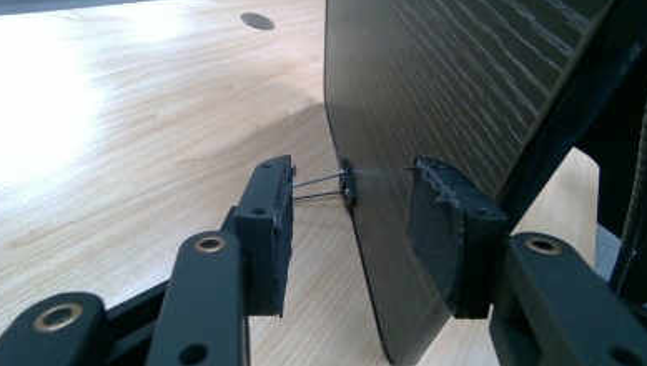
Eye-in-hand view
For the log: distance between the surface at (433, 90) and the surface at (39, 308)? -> About 5.5 in.
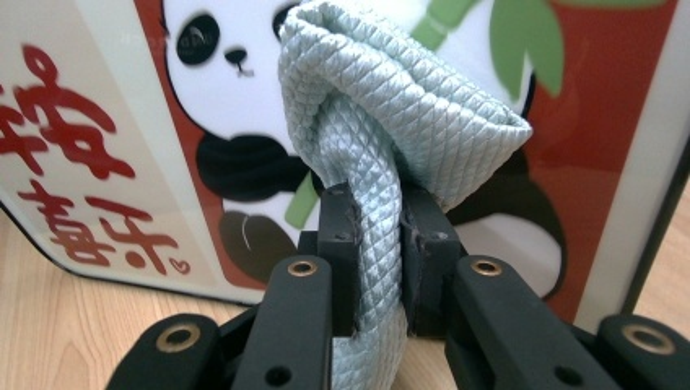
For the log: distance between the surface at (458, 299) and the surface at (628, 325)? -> About 1.0 in.
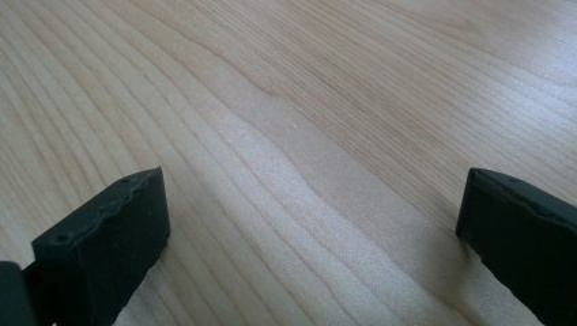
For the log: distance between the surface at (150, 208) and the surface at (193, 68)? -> About 2.9 in.
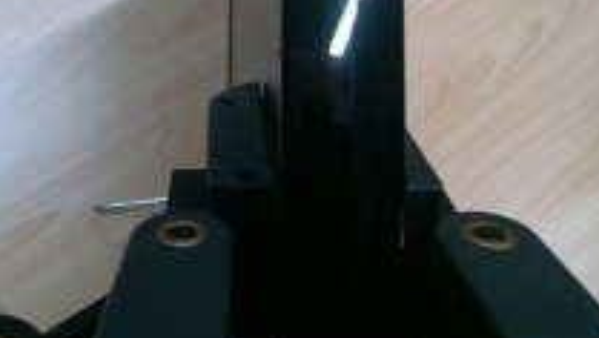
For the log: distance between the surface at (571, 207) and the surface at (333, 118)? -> About 16.4 in.
